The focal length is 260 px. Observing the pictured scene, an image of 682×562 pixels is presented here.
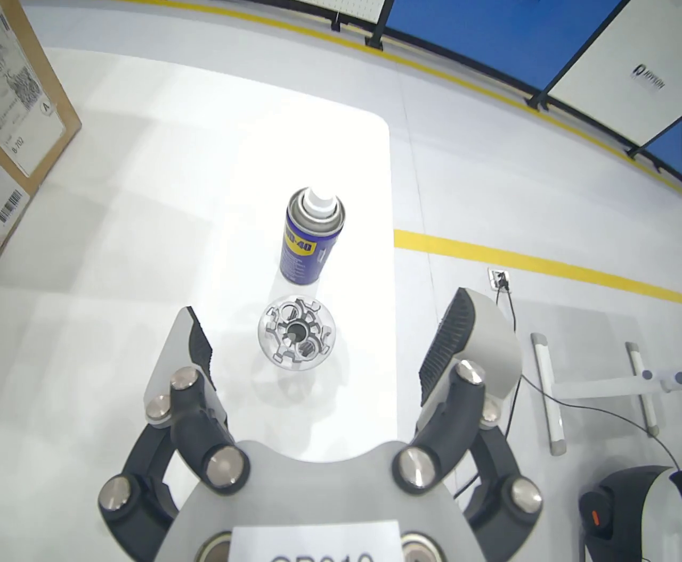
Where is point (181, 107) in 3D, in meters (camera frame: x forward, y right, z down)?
(0.317, -0.191, -0.224)

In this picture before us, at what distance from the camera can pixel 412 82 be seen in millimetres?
1731

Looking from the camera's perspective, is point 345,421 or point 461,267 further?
point 461,267

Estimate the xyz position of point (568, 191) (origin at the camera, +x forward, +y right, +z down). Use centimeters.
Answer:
(167.0, 167.5, -63.1)

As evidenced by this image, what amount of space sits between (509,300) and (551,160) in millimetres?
1491

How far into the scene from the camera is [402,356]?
88.3cm

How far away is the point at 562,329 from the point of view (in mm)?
1133

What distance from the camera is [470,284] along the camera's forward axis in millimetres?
1091

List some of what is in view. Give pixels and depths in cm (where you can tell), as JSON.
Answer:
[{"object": "spray can", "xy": [311, 237], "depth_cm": 19.1}, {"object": "hub", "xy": [296, 336], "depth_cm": 19.4}, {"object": "box", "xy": [26, 106]}]

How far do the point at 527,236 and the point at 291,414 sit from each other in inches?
63.32

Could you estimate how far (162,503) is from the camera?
0.218ft

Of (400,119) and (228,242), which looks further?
(400,119)

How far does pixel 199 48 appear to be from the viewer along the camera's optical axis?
1.346 meters

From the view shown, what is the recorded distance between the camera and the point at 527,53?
1754mm

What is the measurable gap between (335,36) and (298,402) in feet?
7.822

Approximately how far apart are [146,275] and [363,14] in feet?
7.700

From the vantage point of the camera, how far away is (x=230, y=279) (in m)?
0.252

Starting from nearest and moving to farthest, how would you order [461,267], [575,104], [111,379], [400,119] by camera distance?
[111,379] → [461,267] → [400,119] → [575,104]
